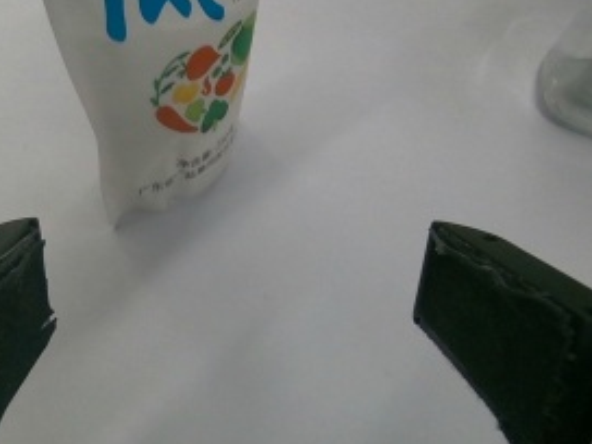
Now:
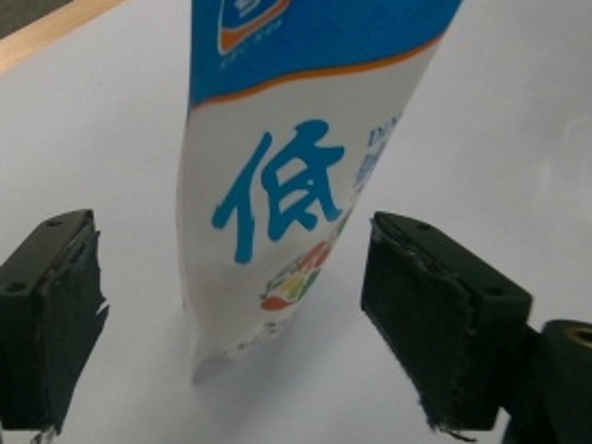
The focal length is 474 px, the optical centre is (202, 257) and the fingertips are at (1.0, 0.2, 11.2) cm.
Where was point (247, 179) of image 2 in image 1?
out of view
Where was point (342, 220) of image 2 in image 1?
[231, 30]
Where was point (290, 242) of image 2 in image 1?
[167, 28]
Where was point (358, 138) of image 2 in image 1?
out of view
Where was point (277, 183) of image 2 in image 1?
out of view
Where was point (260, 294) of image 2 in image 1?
[150, 97]
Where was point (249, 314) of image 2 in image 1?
[144, 126]
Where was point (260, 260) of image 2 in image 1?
[137, 40]
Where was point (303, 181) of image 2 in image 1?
out of view
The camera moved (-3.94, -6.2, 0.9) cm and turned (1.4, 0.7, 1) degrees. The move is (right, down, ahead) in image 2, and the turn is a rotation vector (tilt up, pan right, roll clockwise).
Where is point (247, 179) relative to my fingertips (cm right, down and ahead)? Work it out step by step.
Same point in image 1: out of view, so can't triangulate
Depth by eye ≈ 11.7 cm
Right of the camera = (x - centre x) · depth / focal length = (247 - 202) · 11.7 / 474 = 1.1 cm
Down from the camera = (y - centre y) · depth / focal length = (179 - 257) · 11.7 / 474 = -1.9 cm
From the fingertips = (right, down, depth) - fingertips = (1.1, -1.9, 11.7) - (1.0, 0.2, 11.2) = (0.1, -2.1, 0.5) cm
Between the fingers? no
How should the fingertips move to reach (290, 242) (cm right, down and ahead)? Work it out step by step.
Same point in image 1: (167, 28)
Lens distortion: small
Corrected for the turn = (167, 28) rotated by (-1.4, -0.7, -1) degrees = (158, 43)
Shift in y = 43 - 242 = -199 px
Pixels from centre = 43 - 257 = -214 px
Depth = (focal length · move down - pixels from centre · move ahead) / shift = (474 · (-6.2) - (-214) · 0.9) / (-199) = (-2938.8 - (-192.6)) / (-199) = -2746.2 / (-199) = 13.8 cm
Right of the camera = (x - centre x) · depth / focal length = (290 - 202) · 13.8 / 474 = 2.6 cm
Down from the camera = (y - centre y) · depth / focal length = (242 - 257) · 13.8 / 474 = -0.4 cm
From the fingertips = (right, down, depth) - fingertips = (2.6, -0.4, 13.8) - (1.0, 0.2, 11.2) = (1.6, -0.6, 2.6) cm
Between the fingers? no
